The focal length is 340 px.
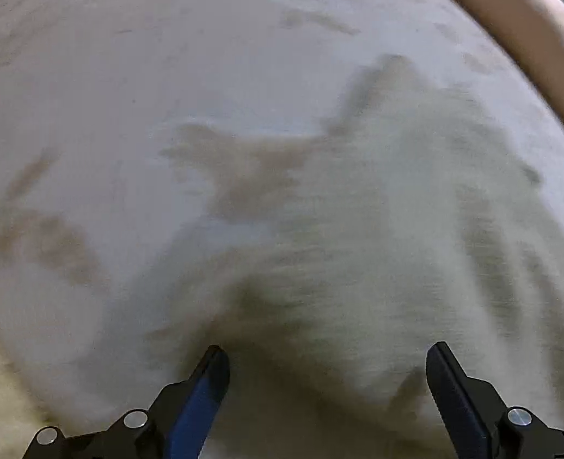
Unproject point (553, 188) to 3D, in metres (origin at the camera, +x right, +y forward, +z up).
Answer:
(0.338, 0.322, 0.062)

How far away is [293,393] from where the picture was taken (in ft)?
0.40

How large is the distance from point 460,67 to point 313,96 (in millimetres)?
261

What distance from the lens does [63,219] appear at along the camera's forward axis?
0.355 feet

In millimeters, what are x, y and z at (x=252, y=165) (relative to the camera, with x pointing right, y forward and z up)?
(-13, 149, 29)

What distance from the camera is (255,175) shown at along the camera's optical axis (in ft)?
0.48

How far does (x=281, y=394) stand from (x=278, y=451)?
23 millimetres

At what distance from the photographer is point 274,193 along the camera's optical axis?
0.15 metres

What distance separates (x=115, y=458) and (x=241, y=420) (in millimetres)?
64

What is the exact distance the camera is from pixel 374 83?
0.729 ft

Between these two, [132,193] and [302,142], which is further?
[302,142]

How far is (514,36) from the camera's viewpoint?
54.6 cm

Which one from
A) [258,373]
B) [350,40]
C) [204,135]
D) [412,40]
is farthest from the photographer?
[412,40]

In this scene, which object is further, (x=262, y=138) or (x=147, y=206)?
(x=262, y=138)

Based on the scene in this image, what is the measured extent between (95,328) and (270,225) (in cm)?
8.1

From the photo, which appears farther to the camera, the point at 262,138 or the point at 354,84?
the point at 354,84

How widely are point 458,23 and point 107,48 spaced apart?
0.53 metres

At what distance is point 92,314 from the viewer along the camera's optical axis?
4.01 inches

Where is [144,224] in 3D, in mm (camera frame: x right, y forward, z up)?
(-53, 121, 3)

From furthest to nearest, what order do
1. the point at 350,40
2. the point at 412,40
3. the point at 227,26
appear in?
the point at 412,40 → the point at 350,40 → the point at 227,26

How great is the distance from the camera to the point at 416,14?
1.124 feet

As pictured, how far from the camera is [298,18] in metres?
0.22

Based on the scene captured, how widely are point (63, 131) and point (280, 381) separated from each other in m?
0.14
